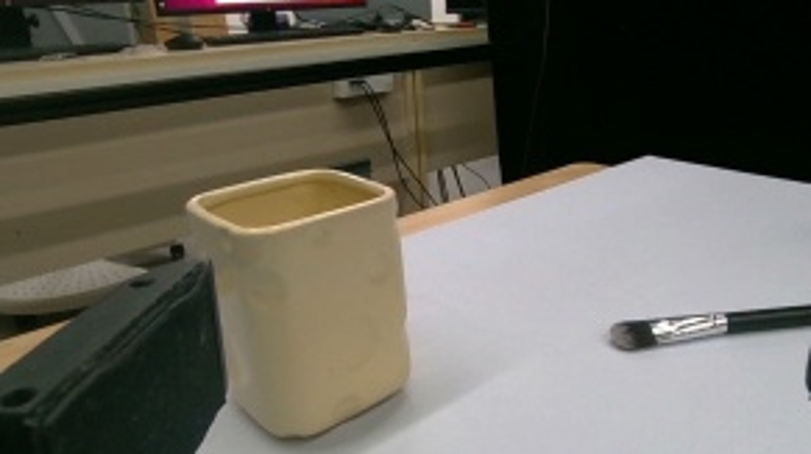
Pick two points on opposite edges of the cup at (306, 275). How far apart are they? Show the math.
True span ≈ 13.3 cm
Edges: (283, 173), (341, 422)
Apparent span = sqrt((341 - 283)^2 + (422 - 173)^2) = 256 px
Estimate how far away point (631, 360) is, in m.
0.34
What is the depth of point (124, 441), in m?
0.07
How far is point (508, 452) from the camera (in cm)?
27.5
